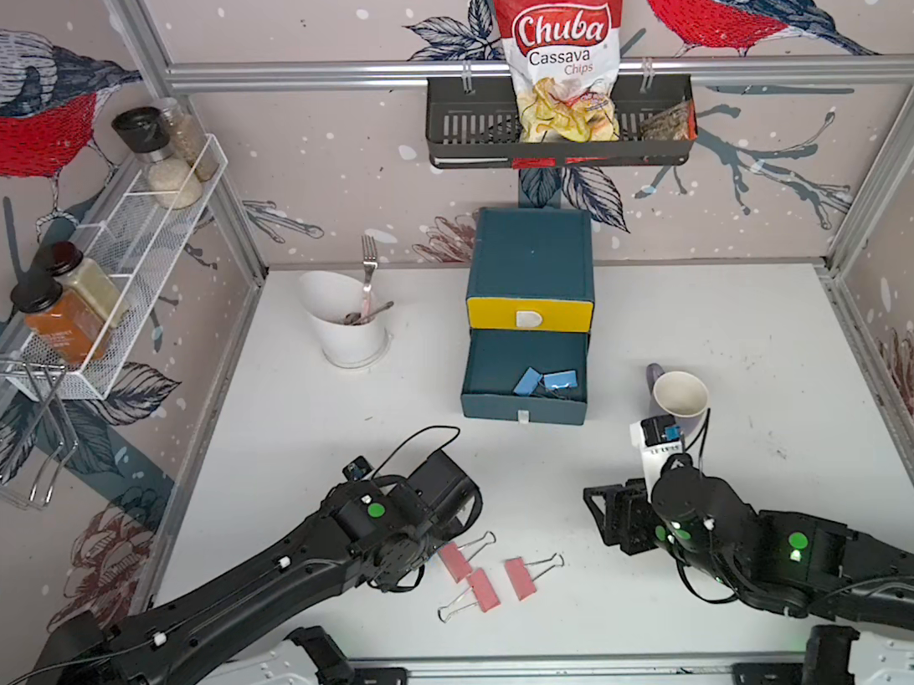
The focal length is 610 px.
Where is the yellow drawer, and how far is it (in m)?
(491, 314), 0.901 m
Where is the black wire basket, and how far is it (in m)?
(656, 133), 0.913 m
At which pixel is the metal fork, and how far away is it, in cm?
(371, 248), 104.3 cm
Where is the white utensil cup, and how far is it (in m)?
(362, 339), 1.026 m
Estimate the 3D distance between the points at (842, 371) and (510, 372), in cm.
59.6
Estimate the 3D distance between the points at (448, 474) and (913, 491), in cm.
74.2
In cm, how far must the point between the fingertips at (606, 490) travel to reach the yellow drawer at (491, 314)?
30.2
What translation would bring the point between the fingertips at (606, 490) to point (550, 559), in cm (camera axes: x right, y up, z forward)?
-6.5, -12.5, 9.9
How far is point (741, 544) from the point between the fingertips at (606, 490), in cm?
22.8
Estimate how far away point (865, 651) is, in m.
0.634
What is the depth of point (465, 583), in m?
0.839
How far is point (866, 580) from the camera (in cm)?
49.7
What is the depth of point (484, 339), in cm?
100.1
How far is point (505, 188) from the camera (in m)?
1.166
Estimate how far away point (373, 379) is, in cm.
107.0
